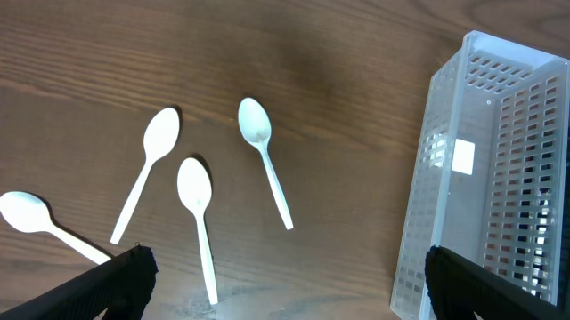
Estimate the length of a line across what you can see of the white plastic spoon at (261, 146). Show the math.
True size ≈ 17.1 cm
Endpoints: (245, 98), (289, 228)
Apparent size = √((289 − 245)² + (228 − 98)²) = 137 px
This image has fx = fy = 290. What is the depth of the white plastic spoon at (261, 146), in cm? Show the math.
Depth = focal length × true size / apparent size = 290 × 17.1 / 137 = 36.2 cm
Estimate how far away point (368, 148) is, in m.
0.38
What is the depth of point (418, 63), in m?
0.41
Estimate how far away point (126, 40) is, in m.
0.37
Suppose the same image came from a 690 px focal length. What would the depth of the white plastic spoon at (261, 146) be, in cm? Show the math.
Depth = focal length × true size / apparent size = 690 × 17.1 / 137 = 86.1 cm
